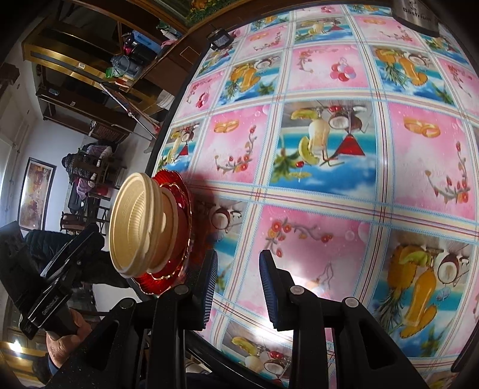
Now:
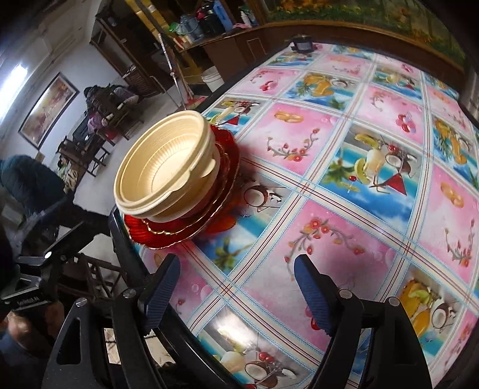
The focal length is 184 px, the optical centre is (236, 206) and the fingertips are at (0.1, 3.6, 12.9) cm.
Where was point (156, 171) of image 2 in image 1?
[138, 230]
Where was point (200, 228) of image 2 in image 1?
[183, 267]
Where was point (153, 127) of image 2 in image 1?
[119, 197]
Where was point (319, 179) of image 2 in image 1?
[268, 180]
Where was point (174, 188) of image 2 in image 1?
[145, 251]
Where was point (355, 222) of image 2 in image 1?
[314, 209]
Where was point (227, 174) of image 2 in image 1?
[188, 211]
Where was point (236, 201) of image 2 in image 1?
[208, 229]
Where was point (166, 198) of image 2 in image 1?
[143, 259]
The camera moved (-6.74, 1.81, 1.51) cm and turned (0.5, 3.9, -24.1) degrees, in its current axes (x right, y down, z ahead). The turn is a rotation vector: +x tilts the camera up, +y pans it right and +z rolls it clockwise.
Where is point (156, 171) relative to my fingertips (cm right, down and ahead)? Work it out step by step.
In image 1: (138, 230)
Lens distortion: too large to triangulate
Depth by eye ≈ 25.5 cm
Right of the camera ≈ -12.1 cm
Down from the camera ≈ -5.3 cm
Offset = (right, down, depth) − fingertips = (-12.1, -5.3, 25.5) − (0.1, 3.6, 12.9) = (-12.2, -8.9, 12.6) cm
Would closing now pinch that exact spot? no
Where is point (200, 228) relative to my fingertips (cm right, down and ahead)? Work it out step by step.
In image 1: (183, 267)
Lens distortion: too large to triangulate
Depth by eye ≈ 18.7 cm
Right of the camera ≈ -3.8 cm
Down from the camera ≈ 2.3 cm
Offset = (right, down, depth) − fingertips = (-3.8, 2.3, 18.7) − (0.1, 3.6, 12.9) = (-3.9, -1.3, 5.8) cm
Would closing now pinch that exact spot? no
